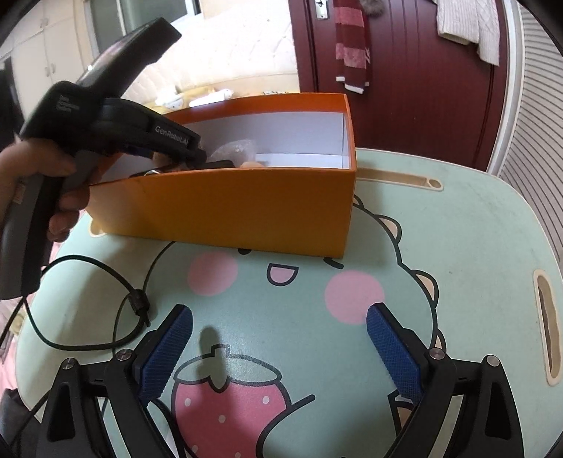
- pixel (231, 264) or pixel (170, 394) nearer to camera
- Pixel (170, 394)
- At what distance from the camera does pixel (280, 255) appear?
- 6.0 inches
- Report the depth value at pixel (463, 257).
- 5.1 inches
